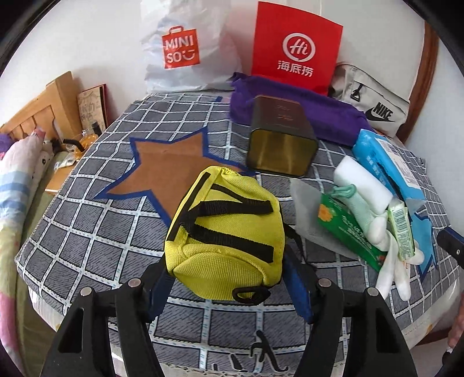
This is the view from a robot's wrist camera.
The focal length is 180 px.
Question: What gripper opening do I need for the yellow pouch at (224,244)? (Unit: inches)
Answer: It measures about 3 inches.

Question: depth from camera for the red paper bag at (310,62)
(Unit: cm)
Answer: Around 32 centimeters.

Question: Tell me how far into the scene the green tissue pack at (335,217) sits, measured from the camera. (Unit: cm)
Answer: Roughly 16 centimeters from the viewpoint.

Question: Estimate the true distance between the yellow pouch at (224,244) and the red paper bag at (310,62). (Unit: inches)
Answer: They're about 20 inches apart.

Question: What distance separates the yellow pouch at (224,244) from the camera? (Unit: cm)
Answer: The depth is 9 centimeters.

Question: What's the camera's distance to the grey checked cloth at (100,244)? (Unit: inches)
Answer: 6 inches.

